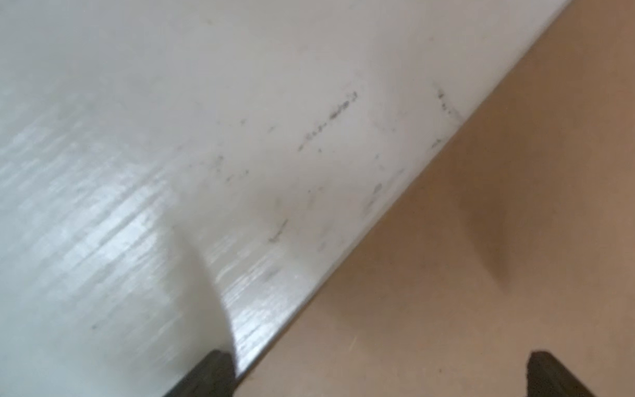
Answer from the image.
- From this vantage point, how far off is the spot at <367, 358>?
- The distance between the lens and the spot at <367, 358> is 11.0 cm.
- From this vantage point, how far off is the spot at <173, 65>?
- The distance between the lens and the spot at <173, 65> is 8.3 cm.
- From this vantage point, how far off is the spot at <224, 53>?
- The distance between the lens and the spot at <224, 53> is 8.3 cm.
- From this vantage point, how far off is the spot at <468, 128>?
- The distance between the lens and the spot at <468, 128> is 9.2 cm.
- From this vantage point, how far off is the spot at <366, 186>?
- The distance between the lens and the spot at <366, 186> is 9.5 cm.
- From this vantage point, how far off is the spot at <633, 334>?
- The distance between the lens and the spot at <633, 334> is 12.1 cm.
